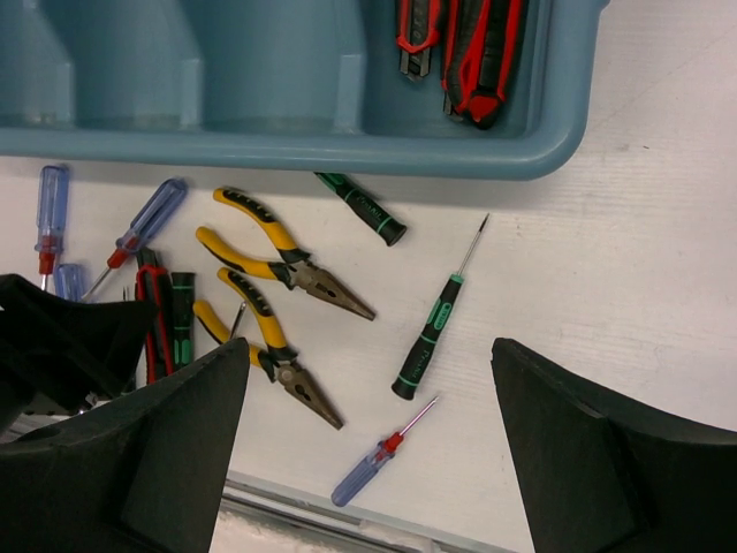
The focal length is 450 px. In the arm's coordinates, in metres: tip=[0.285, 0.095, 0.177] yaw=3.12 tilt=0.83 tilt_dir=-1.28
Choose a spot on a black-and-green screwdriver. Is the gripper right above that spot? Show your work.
Black-and-green screwdriver: at (405, 385)
Where the gripper would land: (450, 296)
Gap right in the image ≈ -0.032 m
Gap up in the image ≈ -0.065 m
Image right, in the arm's axes = (cos(yaw), sin(yaw)) = (cos(3.12), sin(3.12)) = (-1.000, 0.022)
Image up, in the arm's axes = (-sin(yaw), cos(yaw)) = (-0.022, -1.000)
Move = gap right * image right + gap up * image up = -0.032 * (-1.000, 0.022) + (-0.065) * (-0.022, -1.000) = (0.033, 0.064) m
Target = tip + move = (0.285, 0.095) + (0.033, 0.064) = (0.318, 0.159) m
Length of the move = sqrt(0.033^2 + 0.064^2) = 0.072 m
Lined up (within 0.02 m)? 0.072 >= 0.02, so no
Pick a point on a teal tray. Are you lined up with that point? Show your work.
Teal tray: at (228, 83)
Where the gripper would land: (450, 296)
Gap right in the image ≈ -0.162 m
Gap up in the image ≈ 0.159 m
Image right, in the arm's axes = (cos(yaw), sin(yaw)) = (cos(3.12), sin(3.12)) = (-1.000, 0.022)
Image up, in the arm's axes = (-sin(yaw), cos(yaw)) = (-0.022, -1.000)
Move = gap right * image right + gap up * image up = -0.162 * (-1.000, 0.022) + 0.159 * (-0.022, -1.000) = (0.159, -0.163) m
Target = tip + move = (0.285, 0.095) + (0.159, -0.163) = (0.444, -0.068) m
Length of the move = sqrt(0.159^2 + (-0.163)^2) = 0.228 m
Lined up (within 0.02 m)? 0.228 >= 0.02, so no
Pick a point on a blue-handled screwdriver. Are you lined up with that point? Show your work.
Blue-handled screwdriver: at (372, 463)
Where the gripper would land: (450, 296)
Gap right in the image ≈ -0.060 m
Gap up in the image ≈ -0.131 m
Image right, in the arm's axes = (cos(yaw), sin(yaw)) = (cos(3.12), sin(3.12)) = (-1.000, 0.022)
Image up, in the arm's axes = (-sin(yaw), cos(yaw)) = (-0.022, -1.000)
Move = gap right * image right + gap up * image up = -0.060 * (-1.000, 0.022) + (-0.131) * (-0.022, -1.000) = (0.063, 0.130) m
Target = tip + move = (0.285, 0.095) + (0.063, 0.130) = (0.348, 0.225) m
Length of the move = sqrt(0.063^2 + 0.130^2) = 0.144 m
Lined up (within 0.02 m)? 0.144 >= 0.02, so no
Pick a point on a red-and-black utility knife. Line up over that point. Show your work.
Red-and-black utility knife: at (485, 33)
Where the gripper would land: (450, 296)
Gap right in the image ≈ 0.025 m
Gap up in the image ≈ 0.165 m
Image right, in the arm's axes = (cos(yaw), sin(yaw)) = (cos(3.12), sin(3.12)) = (-1.000, 0.022)
Image up, in the arm's axes = (-sin(yaw), cos(yaw)) = (-0.022, -1.000)
Move = gap right * image right + gap up * image up = 0.025 * (-1.000, 0.022) + 0.165 * (-0.022, -1.000) = (-0.029, -0.164) m
Target = tip + move = (0.285, 0.095) + (-0.029, -0.164) = (0.256, -0.069) m
Length of the move = sqrt((-0.029)^2 + (-0.164)^2) = 0.167 m
Lined up before moving (within 0.02 m)? 0.167 >= 0.02, so no
